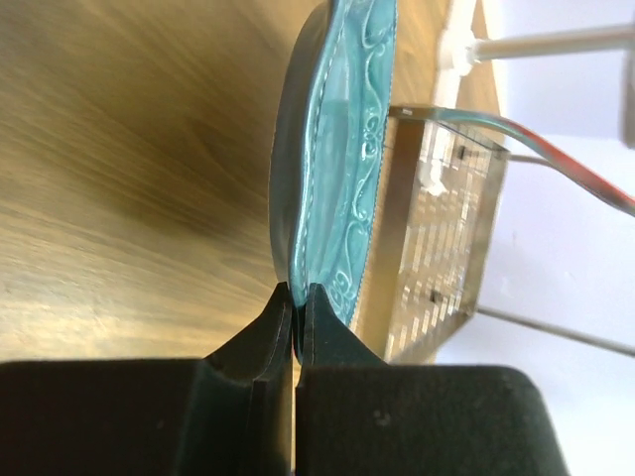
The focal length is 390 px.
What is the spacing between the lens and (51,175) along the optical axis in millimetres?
176

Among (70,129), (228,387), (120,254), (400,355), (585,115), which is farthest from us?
(585,115)

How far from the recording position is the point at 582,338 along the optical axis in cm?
76.6

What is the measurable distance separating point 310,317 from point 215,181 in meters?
0.173

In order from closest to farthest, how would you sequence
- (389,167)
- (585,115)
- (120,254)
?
1. (120,254)
2. (389,167)
3. (585,115)

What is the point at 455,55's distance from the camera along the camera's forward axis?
0.485 m

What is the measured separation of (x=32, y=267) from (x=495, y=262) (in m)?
0.891

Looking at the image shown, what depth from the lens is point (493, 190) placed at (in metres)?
0.624

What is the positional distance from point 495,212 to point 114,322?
23.04 inches

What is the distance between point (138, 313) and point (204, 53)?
0.520 feet

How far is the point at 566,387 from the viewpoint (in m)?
0.759

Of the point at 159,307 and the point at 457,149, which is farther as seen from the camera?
the point at 457,149

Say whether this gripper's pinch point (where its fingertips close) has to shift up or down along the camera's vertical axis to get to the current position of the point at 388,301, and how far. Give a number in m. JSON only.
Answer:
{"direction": "down", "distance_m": 0.035}

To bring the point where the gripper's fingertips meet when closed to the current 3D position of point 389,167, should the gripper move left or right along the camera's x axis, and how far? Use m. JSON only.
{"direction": "right", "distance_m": 0.067}

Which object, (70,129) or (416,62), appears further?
(416,62)

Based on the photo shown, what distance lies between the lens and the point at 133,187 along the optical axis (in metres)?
0.209

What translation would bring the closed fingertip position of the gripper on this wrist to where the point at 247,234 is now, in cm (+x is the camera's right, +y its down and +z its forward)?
(-4.7, -2.5, 13.9)

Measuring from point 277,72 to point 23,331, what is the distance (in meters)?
0.219

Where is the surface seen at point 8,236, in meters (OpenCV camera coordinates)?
(-0.136, -0.003, 0.168)

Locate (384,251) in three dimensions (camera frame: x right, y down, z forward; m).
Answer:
(0.058, 0.008, 0.353)

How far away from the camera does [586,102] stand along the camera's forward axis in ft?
2.524

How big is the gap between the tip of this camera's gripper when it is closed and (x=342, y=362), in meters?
0.074

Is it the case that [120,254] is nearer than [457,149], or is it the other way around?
[120,254]

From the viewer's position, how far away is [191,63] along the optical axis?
0.726 ft

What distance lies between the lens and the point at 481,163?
621 millimetres

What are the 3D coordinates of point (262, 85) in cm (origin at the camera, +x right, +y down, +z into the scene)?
(-4.0, -10.9, 26.8)

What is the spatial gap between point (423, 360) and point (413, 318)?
0.218 feet
